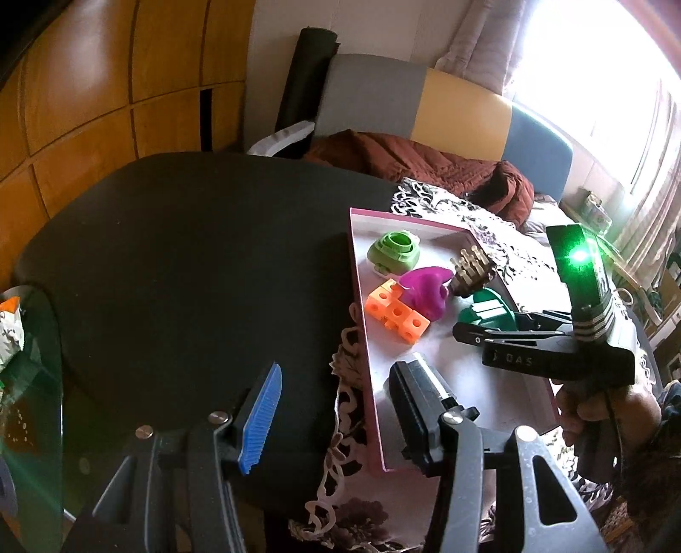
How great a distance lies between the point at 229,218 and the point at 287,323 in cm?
19.3

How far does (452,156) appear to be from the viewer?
776 millimetres

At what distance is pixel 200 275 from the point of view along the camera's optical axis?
0.827ft

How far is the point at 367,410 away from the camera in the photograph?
0.559ft

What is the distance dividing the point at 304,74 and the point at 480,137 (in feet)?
2.514

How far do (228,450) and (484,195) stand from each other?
33.40 inches

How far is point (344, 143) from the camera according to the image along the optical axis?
77.2 centimetres

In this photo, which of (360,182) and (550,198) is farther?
(550,198)

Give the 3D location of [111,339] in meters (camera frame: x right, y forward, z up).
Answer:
(-0.214, 0.181, -0.041)

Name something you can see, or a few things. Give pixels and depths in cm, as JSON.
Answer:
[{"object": "flowered cloth", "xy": [345, 409], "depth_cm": 18.4}, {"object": "black table", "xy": [178, 255], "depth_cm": 26.7}]

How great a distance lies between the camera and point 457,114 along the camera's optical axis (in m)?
0.740

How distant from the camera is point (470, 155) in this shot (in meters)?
0.813

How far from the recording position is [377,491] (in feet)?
0.477

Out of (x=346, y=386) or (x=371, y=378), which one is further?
(x=346, y=386)

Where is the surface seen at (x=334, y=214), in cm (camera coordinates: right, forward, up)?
(-0.1, 36.7, 12.0)

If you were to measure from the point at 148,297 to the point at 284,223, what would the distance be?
0.642ft

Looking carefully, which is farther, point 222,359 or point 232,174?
point 232,174

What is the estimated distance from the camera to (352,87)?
77.8 centimetres
